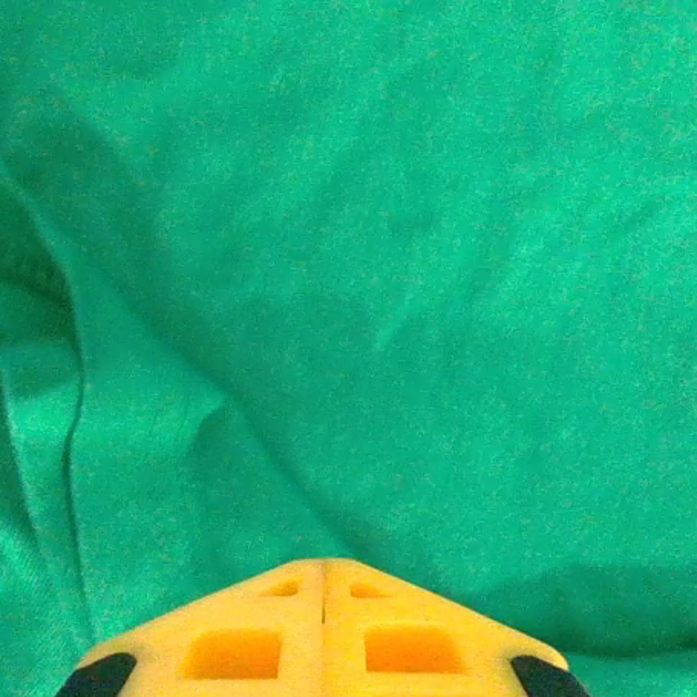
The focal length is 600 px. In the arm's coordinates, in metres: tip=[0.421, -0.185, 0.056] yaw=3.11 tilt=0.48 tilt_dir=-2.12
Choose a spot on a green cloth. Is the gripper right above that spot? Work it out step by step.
Green cloth: pixel (209, 291)
Spot straight below the gripper: (287, 538)
Offset right in the picture ≈ -0.016 m
Offset up in the picture ≈ 0.050 m
Picture right, in the arm's axes = (cos(yaw), sin(yaw)) = (cos(3.11), sin(3.11)) = (-1.000, 0.032)
Picture up, in the arm's axes = (-sin(yaw), cos(yaw)) = (-0.032, -1.000)
Move = offset right × picture right + offset up × picture up = -0.016 × (-1.000, 0.032) + 0.050 × (-0.032, -1.000) = (0.014, -0.051) m
Goal = tip + move = (0.421, -0.185) + (0.014, -0.051) = (0.435, -0.236) m
Length of the move = √(0.014² + (-0.051)²) = 0.053 m
Lined up (within 0.02 m)? 0.053 ≥ 0.02, so no
